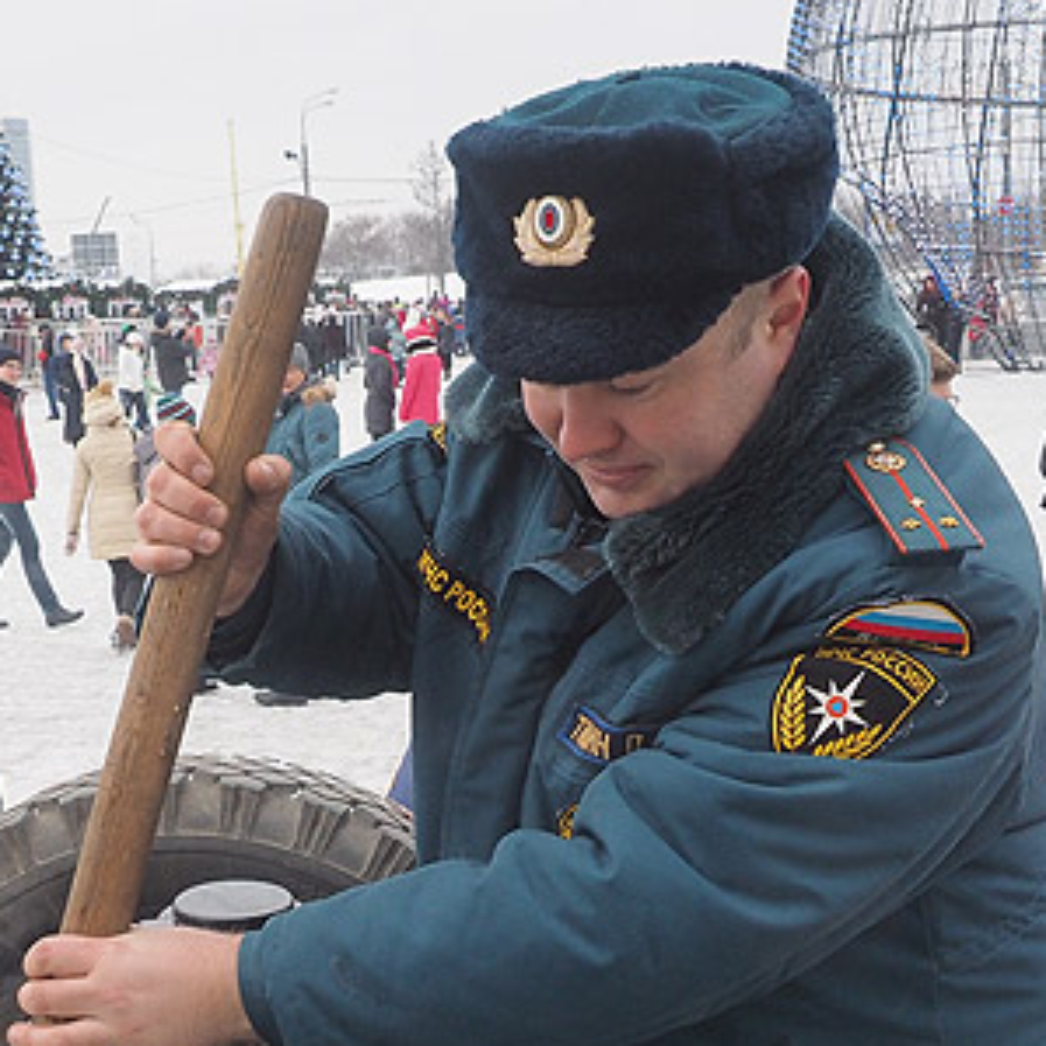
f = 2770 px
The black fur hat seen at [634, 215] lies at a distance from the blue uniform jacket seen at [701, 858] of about 0.46 metres.
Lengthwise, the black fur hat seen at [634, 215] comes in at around 0.29 metres.
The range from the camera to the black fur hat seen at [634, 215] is 1.95 metres.
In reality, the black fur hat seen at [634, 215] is 0.20 metres wide.
